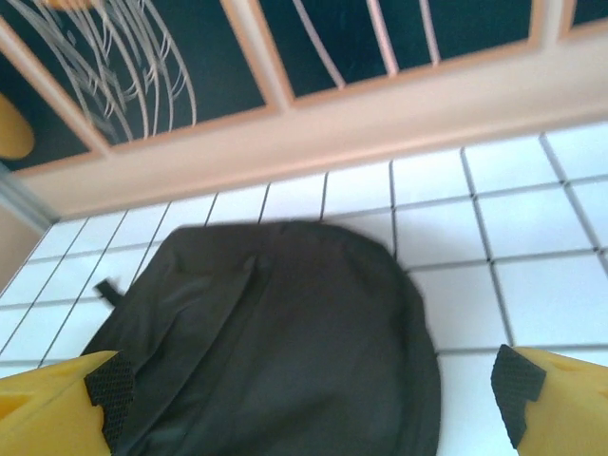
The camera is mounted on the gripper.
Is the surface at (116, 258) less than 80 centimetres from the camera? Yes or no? Yes.
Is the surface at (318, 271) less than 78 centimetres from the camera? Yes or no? Yes.
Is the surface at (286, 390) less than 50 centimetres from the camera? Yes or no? Yes.
